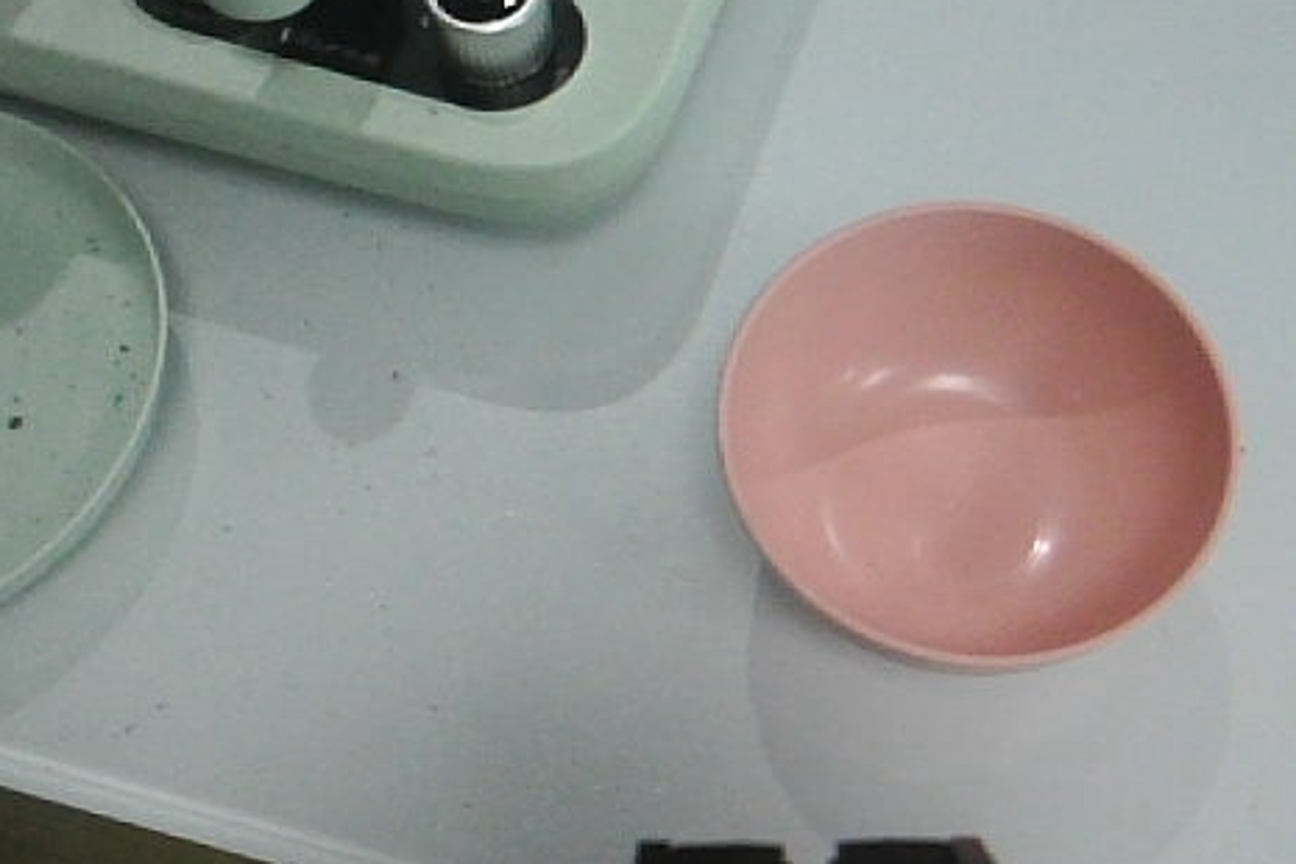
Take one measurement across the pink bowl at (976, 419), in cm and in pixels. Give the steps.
Actual size ~ 13.3 cm
Edge pixels: (799, 256), (1150, 607)
Apparent size = sqrt((1150 - 799)**2 + (607 - 256)**2) = 496 px
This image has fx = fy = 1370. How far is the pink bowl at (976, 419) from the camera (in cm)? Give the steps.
Depth = focal length * actual size / apparent size = 1370 * 13.3 / 496 = 36.7 cm
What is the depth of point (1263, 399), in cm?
42.6
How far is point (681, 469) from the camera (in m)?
0.412
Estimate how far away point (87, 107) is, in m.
0.411
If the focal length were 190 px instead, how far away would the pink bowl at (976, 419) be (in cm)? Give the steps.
Depth = focal length * actual size / apparent size = 190 * 13.3 / 496 = 5.1 cm
